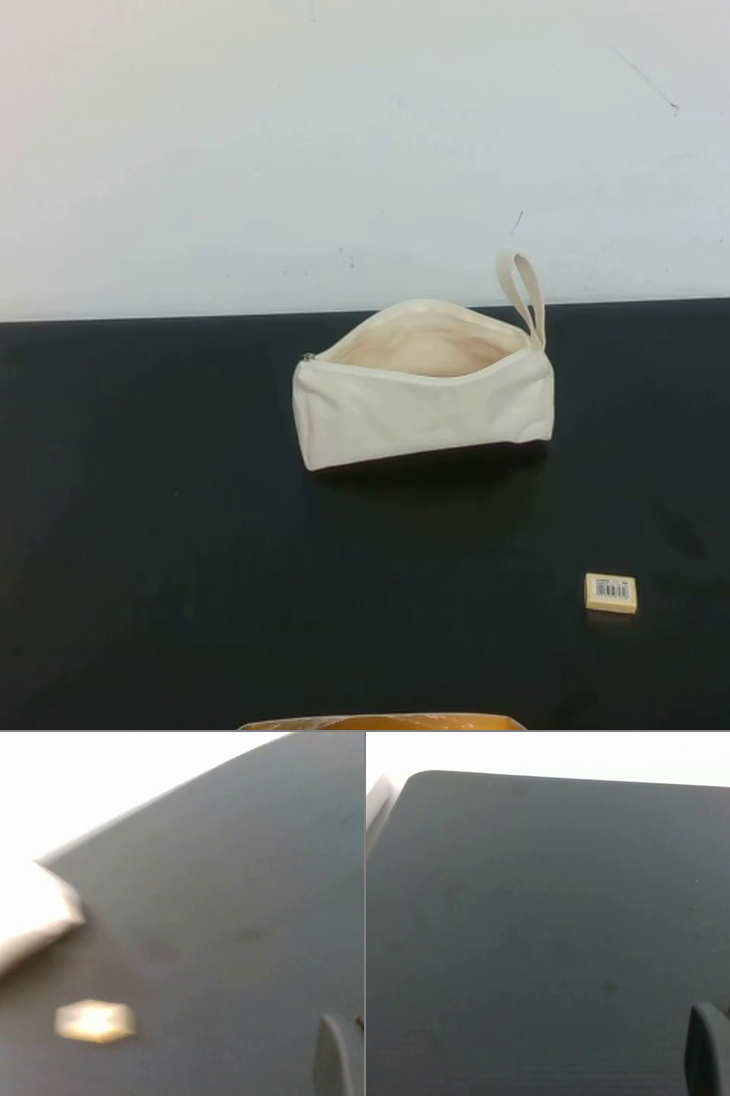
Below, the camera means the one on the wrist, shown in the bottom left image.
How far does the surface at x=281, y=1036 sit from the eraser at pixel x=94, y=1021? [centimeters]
That's roughly 15.1 centimeters.

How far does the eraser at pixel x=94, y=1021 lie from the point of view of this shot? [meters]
About 0.366 meters.

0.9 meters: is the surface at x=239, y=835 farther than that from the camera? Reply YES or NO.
NO

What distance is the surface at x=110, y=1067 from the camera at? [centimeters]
Estimated at 33.2 centimeters.

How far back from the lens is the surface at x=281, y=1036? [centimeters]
Approximately 29.5 centimeters.

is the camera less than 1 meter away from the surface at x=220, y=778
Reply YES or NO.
YES

